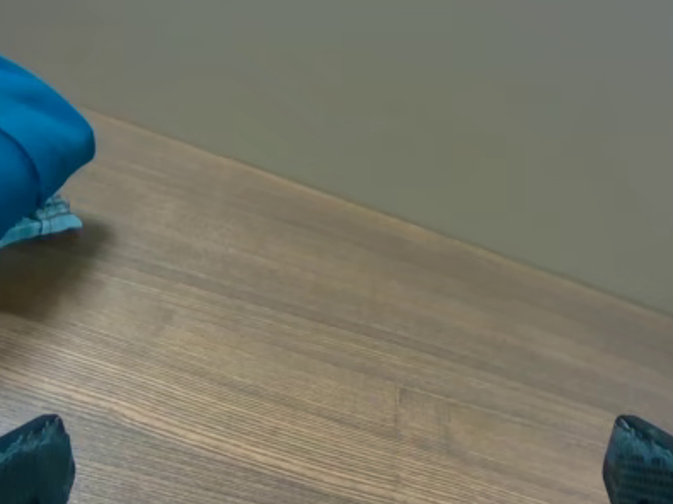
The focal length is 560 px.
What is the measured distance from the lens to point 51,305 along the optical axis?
34.3cm

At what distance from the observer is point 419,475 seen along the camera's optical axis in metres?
0.327

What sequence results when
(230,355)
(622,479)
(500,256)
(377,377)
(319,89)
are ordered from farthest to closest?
(500,256)
(319,89)
(377,377)
(230,355)
(622,479)

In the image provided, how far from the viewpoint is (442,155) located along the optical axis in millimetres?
588

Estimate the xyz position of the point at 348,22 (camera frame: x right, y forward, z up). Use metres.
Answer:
(0.012, 0.531, 0.221)

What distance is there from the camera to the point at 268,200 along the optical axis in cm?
56.1

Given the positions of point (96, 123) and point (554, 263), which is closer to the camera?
point (96, 123)

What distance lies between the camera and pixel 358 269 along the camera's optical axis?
506 millimetres

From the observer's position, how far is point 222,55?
1.843 feet

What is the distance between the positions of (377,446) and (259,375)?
0.085m

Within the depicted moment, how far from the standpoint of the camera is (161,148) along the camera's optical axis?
579mm

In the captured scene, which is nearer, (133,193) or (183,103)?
(133,193)

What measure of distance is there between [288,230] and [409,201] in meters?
0.163

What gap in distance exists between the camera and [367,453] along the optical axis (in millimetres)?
328

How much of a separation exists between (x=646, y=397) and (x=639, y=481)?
0.469 metres

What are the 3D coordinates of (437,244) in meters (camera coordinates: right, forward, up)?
(0.110, 0.605, 0.008)

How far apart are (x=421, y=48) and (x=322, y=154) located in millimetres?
150
